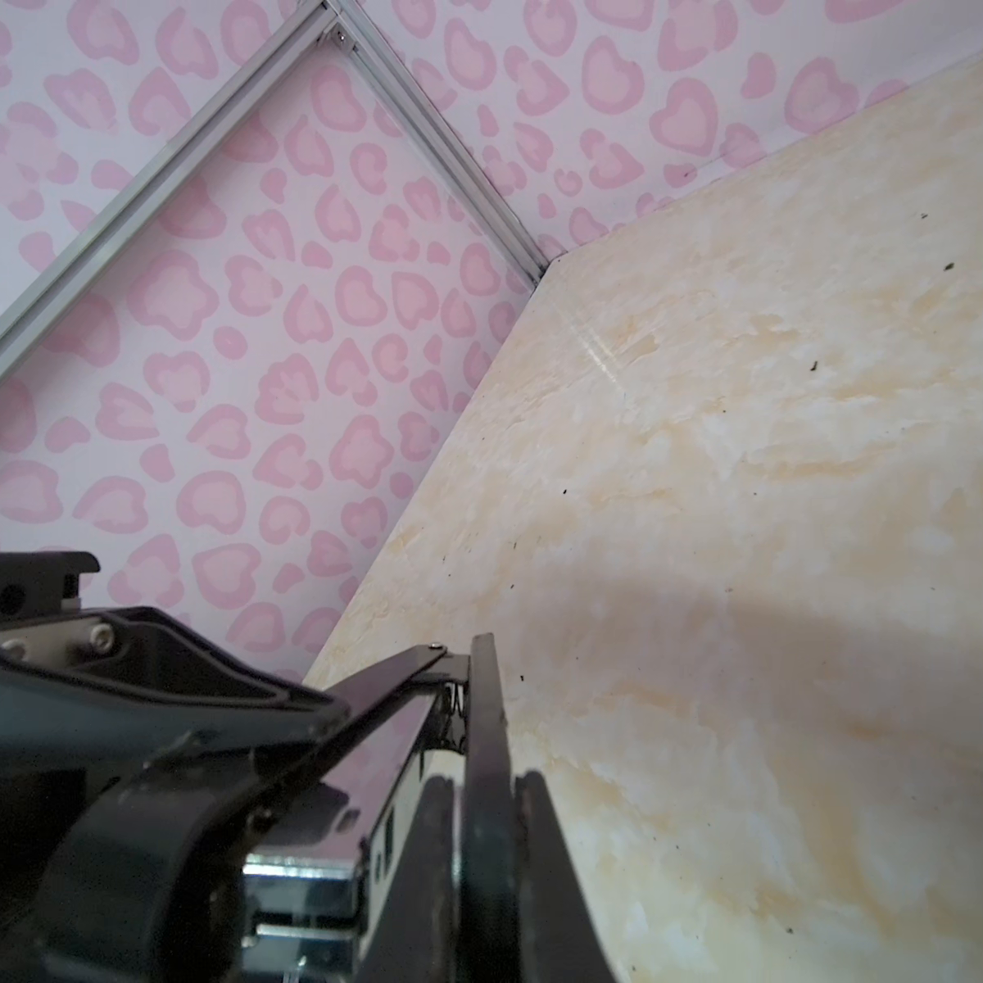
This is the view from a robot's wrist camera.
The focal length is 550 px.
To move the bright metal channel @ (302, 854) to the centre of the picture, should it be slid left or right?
right
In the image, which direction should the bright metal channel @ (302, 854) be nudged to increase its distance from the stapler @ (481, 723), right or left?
left
